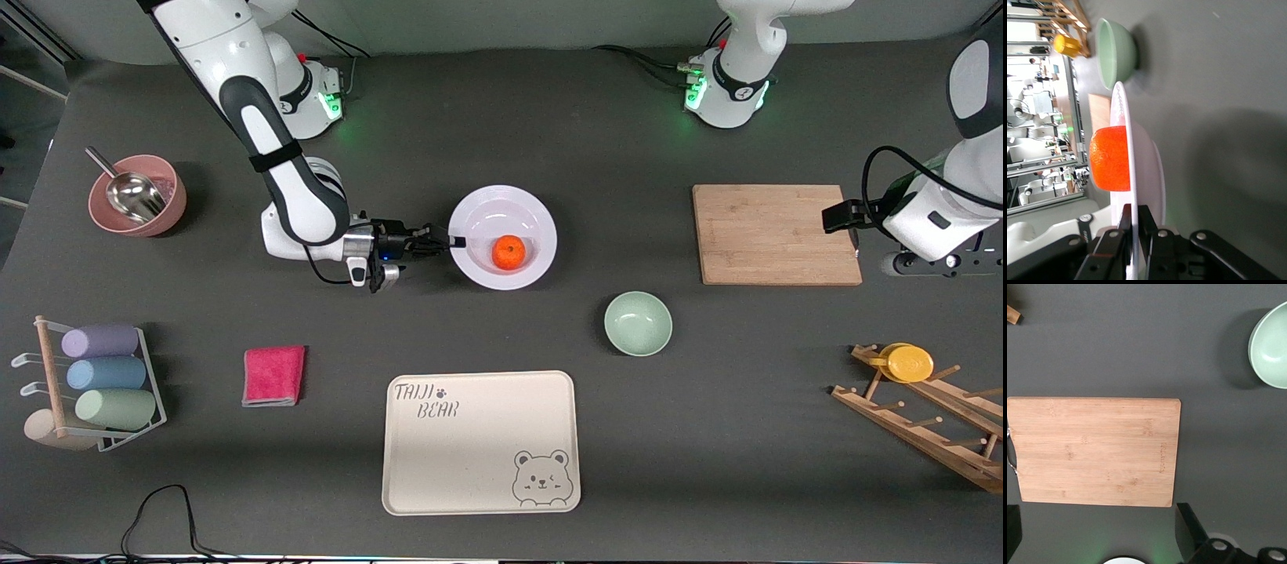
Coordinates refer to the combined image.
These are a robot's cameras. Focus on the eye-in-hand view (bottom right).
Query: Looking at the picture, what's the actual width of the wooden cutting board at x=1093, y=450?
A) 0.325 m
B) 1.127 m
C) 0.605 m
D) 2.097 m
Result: A) 0.325 m
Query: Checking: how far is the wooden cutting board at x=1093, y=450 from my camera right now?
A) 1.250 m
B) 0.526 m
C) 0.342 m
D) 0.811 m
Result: B) 0.526 m
